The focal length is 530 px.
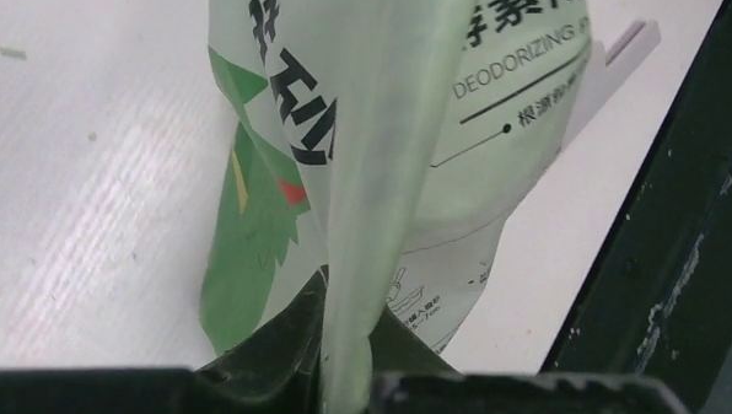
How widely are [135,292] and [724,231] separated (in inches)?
15.69

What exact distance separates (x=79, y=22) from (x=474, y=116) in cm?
23.3

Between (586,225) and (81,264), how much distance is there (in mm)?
303

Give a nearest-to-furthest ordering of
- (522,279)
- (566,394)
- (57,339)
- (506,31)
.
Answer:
1. (566,394)
2. (506,31)
3. (57,339)
4. (522,279)

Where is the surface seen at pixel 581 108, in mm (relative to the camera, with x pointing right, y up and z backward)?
(140, 64, -345)

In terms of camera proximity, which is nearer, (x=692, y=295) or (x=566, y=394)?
(x=566, y=394)

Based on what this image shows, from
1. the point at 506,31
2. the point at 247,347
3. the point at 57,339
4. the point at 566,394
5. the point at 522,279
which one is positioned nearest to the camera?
the point at 566,394

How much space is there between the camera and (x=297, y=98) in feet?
0.423

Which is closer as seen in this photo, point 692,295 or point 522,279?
point 522,279

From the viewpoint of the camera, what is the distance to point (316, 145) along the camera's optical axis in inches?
4.99

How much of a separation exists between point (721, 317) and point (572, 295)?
0.431 ft

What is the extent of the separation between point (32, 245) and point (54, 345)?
0.051 meters

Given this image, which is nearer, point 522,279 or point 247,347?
point 247,347

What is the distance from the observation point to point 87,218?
26.4 centimetres

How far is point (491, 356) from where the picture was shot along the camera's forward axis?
0.334m

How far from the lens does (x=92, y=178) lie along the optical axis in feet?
0.868

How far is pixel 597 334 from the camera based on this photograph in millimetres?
357

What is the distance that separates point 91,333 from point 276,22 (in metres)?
0.208

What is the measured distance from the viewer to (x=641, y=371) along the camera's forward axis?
0.364 m

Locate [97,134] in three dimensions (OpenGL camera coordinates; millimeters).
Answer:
(-134, 36, -265)

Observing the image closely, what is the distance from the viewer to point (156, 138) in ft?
0.897

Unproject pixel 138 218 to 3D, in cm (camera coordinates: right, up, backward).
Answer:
(-11.6, -0.6, -27.1)

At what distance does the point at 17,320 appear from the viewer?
0.255 m
